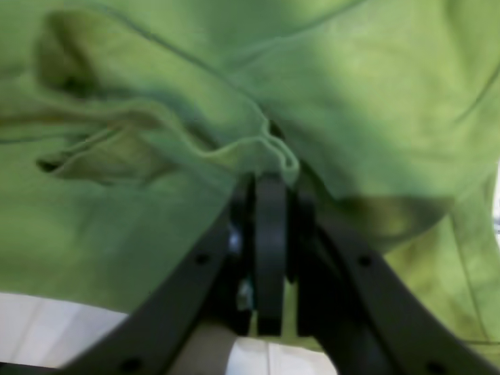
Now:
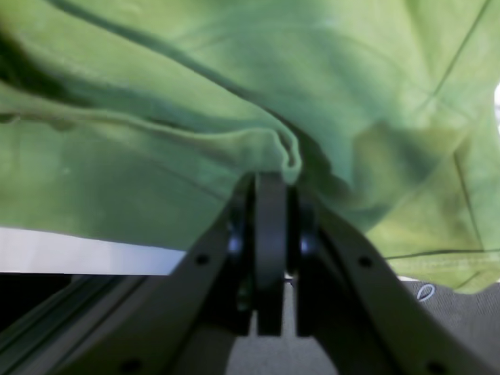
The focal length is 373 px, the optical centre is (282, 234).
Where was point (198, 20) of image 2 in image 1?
hidden
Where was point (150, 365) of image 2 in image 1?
on the gripper
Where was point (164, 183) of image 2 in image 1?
hidden
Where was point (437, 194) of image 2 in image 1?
hidden
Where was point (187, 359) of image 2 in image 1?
on the gripper
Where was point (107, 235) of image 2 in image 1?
hidden
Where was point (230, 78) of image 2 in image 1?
hidden
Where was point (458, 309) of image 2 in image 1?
out of view
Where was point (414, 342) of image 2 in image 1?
on the gripper
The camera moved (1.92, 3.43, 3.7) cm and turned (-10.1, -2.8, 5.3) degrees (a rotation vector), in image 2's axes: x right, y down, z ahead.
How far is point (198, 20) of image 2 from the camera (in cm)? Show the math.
Same point in image 1: hidden, so can't triangulate
Depth ~ 14.0 cm
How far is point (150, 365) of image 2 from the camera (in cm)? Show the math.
Same point in image 1: it moves with the camera, so can't triangulate
Depth ~ 5.8 cm
